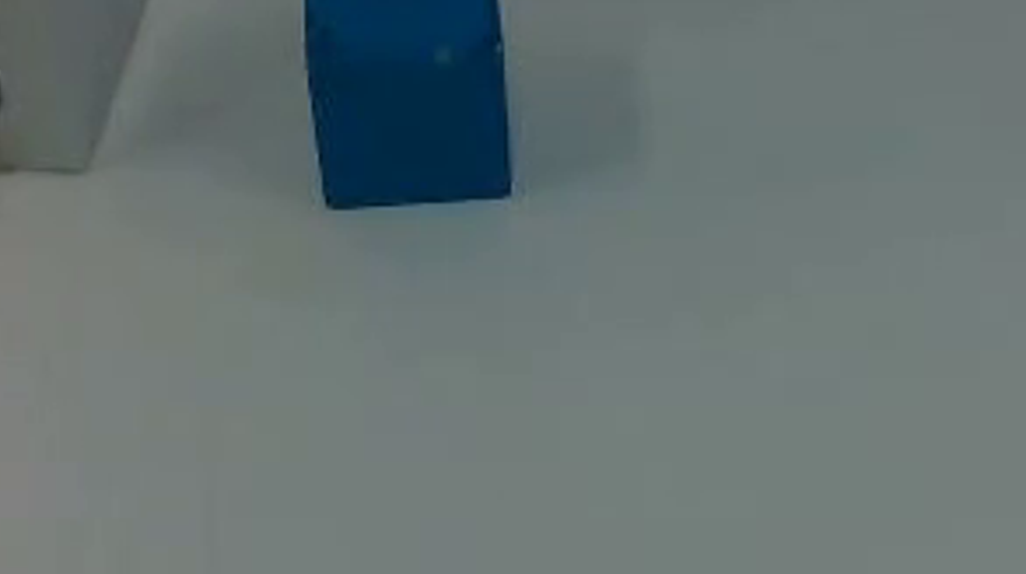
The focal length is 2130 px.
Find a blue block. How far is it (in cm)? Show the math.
Location: (407, 75)
Edges: (310, 79), (502, 66)
Span in the image = √((502 − 310)² + (79 − 66)²) = 192 px
Physical span ≈ 4.7 cm
Distance from the camera = focal length × physical span / span in the image = 2130 × 4.7 / 192 = 52.1 cm
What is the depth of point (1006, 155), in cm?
58.2
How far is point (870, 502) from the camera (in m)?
0.50
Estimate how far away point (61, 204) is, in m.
0.57
